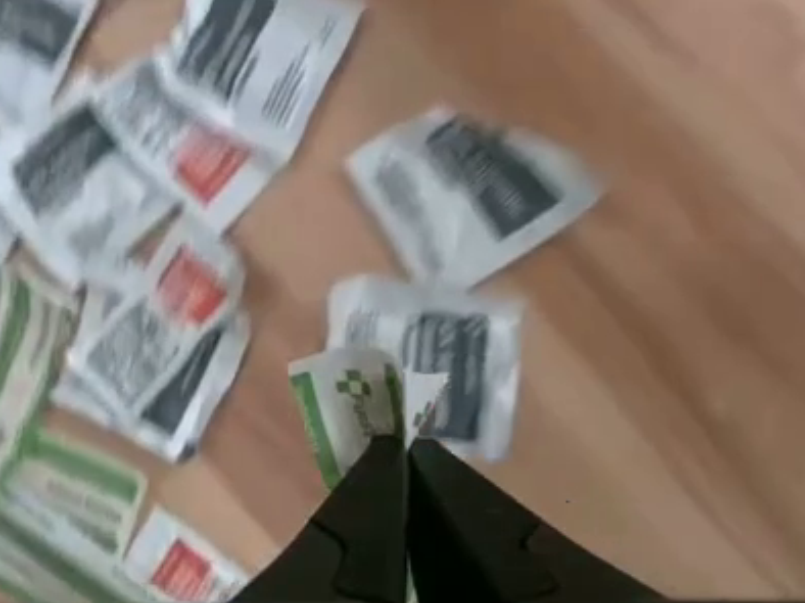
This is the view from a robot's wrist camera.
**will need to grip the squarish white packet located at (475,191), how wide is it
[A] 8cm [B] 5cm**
[B] 5cm

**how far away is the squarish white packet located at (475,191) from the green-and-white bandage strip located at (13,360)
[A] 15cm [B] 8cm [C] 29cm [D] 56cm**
[A] 15cm

